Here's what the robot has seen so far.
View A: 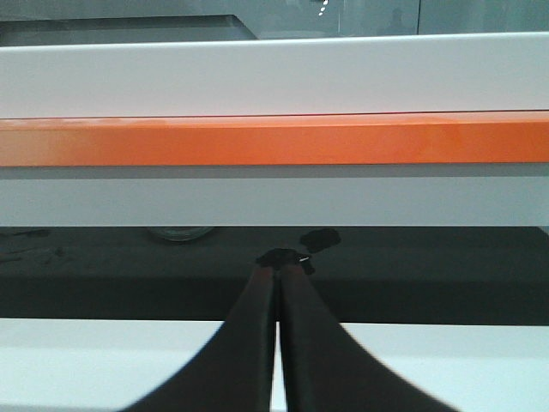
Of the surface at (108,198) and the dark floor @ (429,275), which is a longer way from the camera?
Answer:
The dark floor @ (429,275) is the more distant one.
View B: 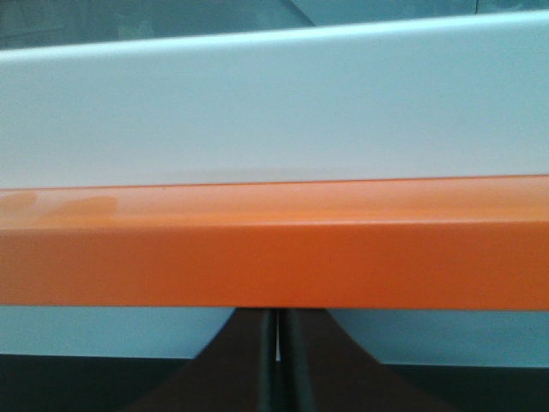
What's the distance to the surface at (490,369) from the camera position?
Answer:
I'd estimate 17.2 centimetres.
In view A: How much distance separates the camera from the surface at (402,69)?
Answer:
Maybe 21.3 centimetres.
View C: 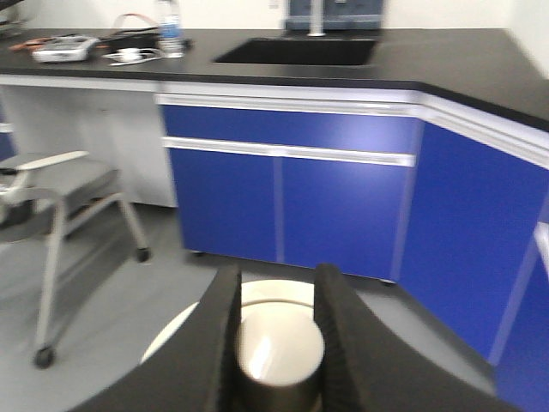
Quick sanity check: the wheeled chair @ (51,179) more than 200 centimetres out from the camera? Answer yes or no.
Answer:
no
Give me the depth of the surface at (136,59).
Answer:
About 139.9 centimetres from the camera.
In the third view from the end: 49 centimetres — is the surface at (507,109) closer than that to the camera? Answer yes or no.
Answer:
yes
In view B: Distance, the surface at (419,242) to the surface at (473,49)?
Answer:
Just about 4.3 centimetres.
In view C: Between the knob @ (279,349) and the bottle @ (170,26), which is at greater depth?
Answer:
The bottle, I'd say.
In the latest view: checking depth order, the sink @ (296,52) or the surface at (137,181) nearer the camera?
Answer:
Should be the sink @ (296,52).
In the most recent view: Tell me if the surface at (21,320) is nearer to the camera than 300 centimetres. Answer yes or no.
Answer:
yes
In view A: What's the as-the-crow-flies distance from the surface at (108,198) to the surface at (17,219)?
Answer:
I get 5.6 centimetres.
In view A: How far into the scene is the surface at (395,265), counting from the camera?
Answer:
It's 38.9 centimetres away.
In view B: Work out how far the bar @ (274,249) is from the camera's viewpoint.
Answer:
8.7 centimetres or so.
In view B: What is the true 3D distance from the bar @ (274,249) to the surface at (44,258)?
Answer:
About 5.2 centimetres.
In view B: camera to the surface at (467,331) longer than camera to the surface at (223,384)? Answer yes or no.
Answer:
yes
